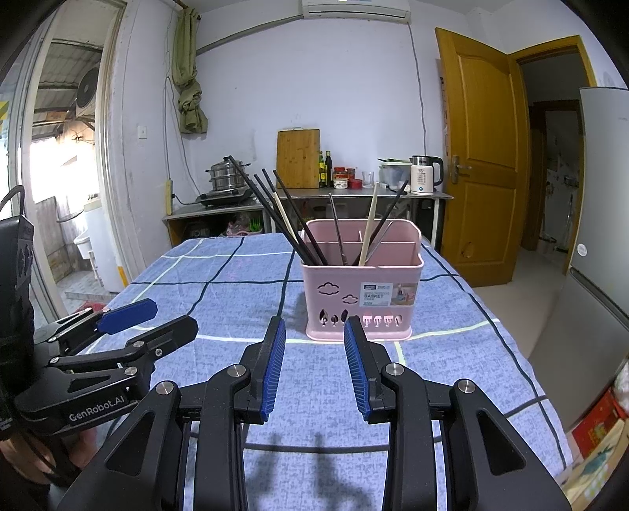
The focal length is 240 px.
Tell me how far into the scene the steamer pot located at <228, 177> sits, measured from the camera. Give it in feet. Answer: 4.7 feet.
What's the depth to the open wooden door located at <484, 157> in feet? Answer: 4.0 feet.
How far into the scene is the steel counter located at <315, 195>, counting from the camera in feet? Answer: 4.4 feet.
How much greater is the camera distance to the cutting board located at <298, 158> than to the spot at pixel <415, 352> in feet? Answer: 4.4 feet.
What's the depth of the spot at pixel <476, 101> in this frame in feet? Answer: 3.4 feet.
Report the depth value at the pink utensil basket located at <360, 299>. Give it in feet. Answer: 0.9 feet.
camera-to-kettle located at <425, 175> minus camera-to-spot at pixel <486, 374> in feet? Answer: 3.3 feet.
